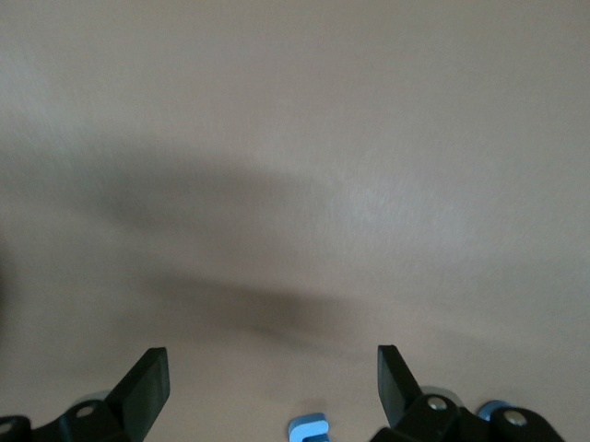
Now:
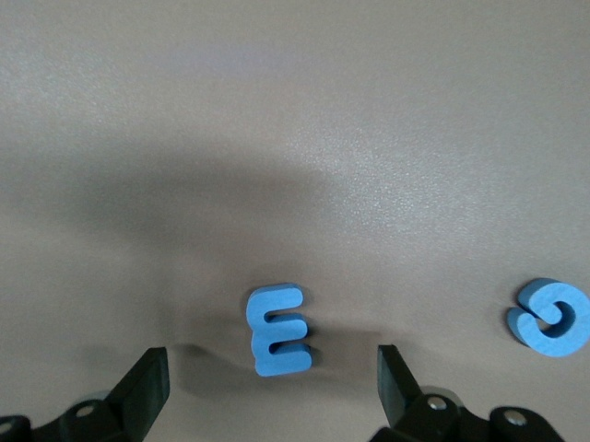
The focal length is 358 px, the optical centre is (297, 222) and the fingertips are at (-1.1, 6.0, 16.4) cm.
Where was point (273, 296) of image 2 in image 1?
[308, 428]
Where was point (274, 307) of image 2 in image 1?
[309, 434]
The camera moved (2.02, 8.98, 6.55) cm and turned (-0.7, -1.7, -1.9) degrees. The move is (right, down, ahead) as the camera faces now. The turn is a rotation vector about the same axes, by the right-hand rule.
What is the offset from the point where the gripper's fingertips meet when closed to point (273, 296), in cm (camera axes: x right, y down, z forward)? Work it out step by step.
In image 1: (308, 428)
Lens distortion: small
With the camera's turn undone = (308, 428) rotated by (0.7, 1.7, 1.9) degrees = (312, 423)
Disparity in y = 423 - 296 = 127 px
Pixels from centre = 423 - 222 = 201 px
Depth = (focal length × move down - pixels from centre × move ahead) / disparity = (358 × 8.98 - 201 × 6.55) / 127 = (3214.84 - 1316.55) / 127 = 1898.29 / 127 = 14.9 cm
Right of the camera = (x - centre x) × depth / focal length = (273 - 297) × 14.9 / 358 = -1.0 cm
Down from the camera = (y - centre y) × depth / focal length = (296 - 222) × 14.9 / 358 = 3.1 cm
Offset = (right, down, depth) - fingertips = (-1.0, 3.1, 14.9) - (-1.1, 6.0, 16.4) = (0.1, -2.9, -1.5) cm
Would closing now pinch that exact spot? no
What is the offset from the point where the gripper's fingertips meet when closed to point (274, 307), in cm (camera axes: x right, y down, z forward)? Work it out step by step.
In image 1: (309, 434)
Lens distortion: small
With the camera's turn undone = (309, 434) rotated by (0.7, 1.7, 1.9) degrees = (313, 429)
Disparity in y = 429 - 307 = 122 px
Pixels from centre = 429 - 222 = 207 px
Depth = (focal length × move down - pixels from centre × move ahead) / disparity = (358 × 8.98 - 207 × 6.55) / 122 = (3214.84 - 1355.85) / 122 = 1858.99 / 122 = 15.2 cm
Right of the camera = (x - centre x) × depth / focal length = (274 - 297) × 15.2 / 358 = -1.0 cm
Down from the camera = (y - centre y) × depth / focal length = (307 - 222) × 15.2 / 358 = 3.6 cm
Offset = (right, down, depth) - fingertips = (-1.0, 3.6, 15.2) - (-1.1, 6.0, 16.4) = (0.1, -2.4, -1.2) cm
Would closing now pinch that exact spot? no
